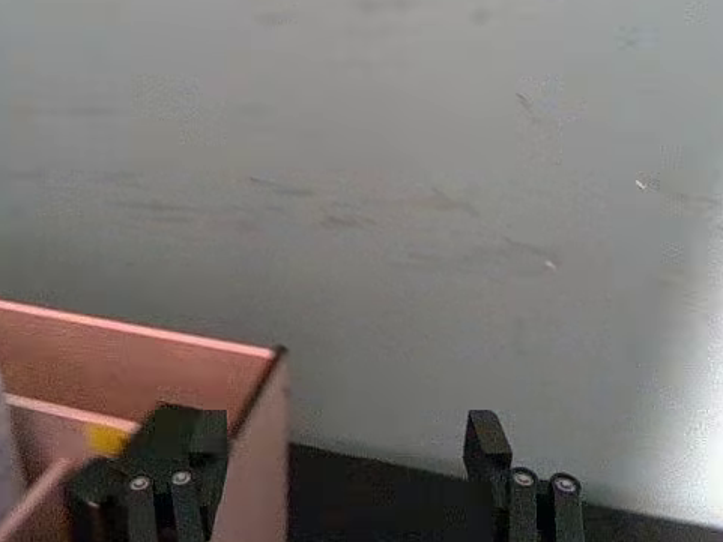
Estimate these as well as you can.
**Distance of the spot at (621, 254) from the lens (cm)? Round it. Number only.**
33

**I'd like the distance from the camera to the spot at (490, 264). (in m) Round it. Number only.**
0.35

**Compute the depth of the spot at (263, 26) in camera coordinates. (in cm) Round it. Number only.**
31

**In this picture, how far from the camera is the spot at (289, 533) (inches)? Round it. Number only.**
14

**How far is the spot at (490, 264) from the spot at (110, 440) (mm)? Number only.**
219

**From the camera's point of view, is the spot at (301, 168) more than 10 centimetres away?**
yes

